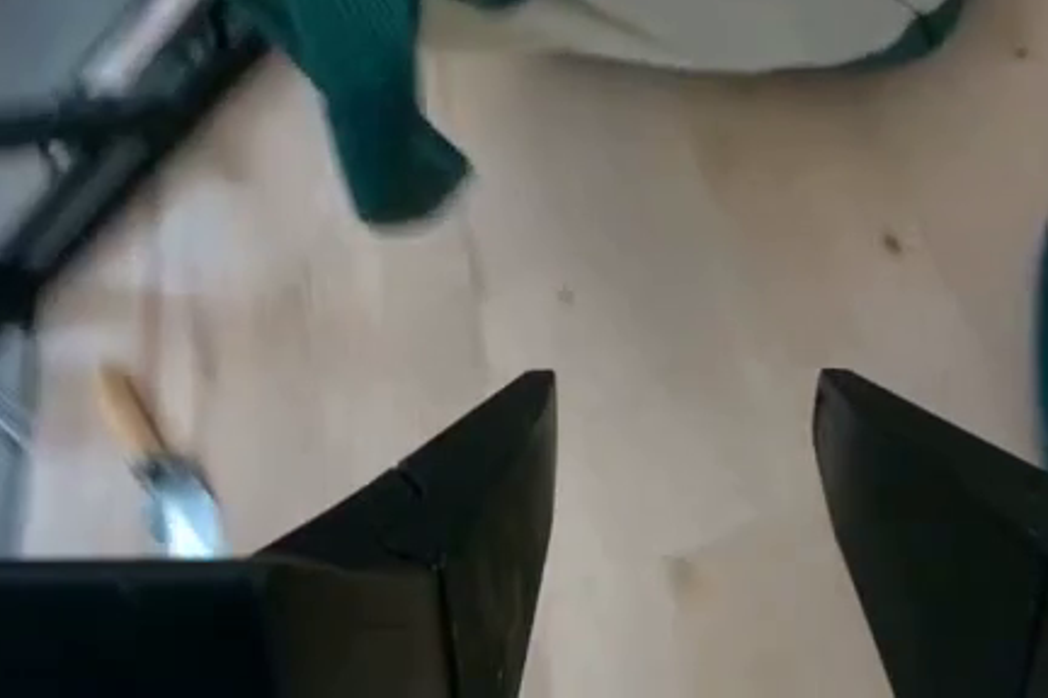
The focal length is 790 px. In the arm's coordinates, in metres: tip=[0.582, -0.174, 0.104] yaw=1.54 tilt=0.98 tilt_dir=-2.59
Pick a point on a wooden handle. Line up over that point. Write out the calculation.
Wooden handle: at (124, 408)
Going straight down, the gripper lands at: (905, 475)
Error right in the image ≈ -0.393 m
Error up in the image ≈ 0.067 m
Image right, in the arm's axes = (cos(yaw), sin(yaw)) = (cos(1.54), sin(1.54)) = (0.031, 1.000)
Image up, in the arm's axes = (-sin(yaw), cos(yaw)) = (-1.000, 0.031)
Move = error right · image right + error up · image up = -0.393 · (0.031, 1.000) + 0.067 · (-1.000, 0.031) = (-0.079, -0.391) m
New position = tip + move = (0.582, -0.174) + (-0.079, -0.391) = (0.503, -0.565) m
Length of the move = √((-0.079)² + (-0.391)²) = 0.399 m
Lined up before the move (within 0.02 m)? 0.399 ≥ 0.02, so no
